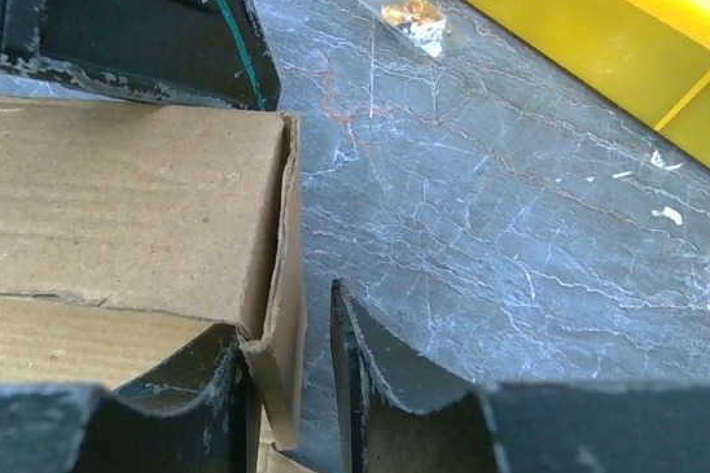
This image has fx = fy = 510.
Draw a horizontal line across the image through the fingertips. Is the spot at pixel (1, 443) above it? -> No.
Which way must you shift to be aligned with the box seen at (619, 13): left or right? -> To line up with the box seen at (619, 13), the gripper must shift right.
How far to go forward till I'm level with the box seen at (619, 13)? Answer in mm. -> The fingertips would come level with the box seen at (619, 13) after a forward move of 94 mm.
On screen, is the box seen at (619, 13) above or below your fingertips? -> In the camera image, the box seen at (619, 13) is above the fingertips.
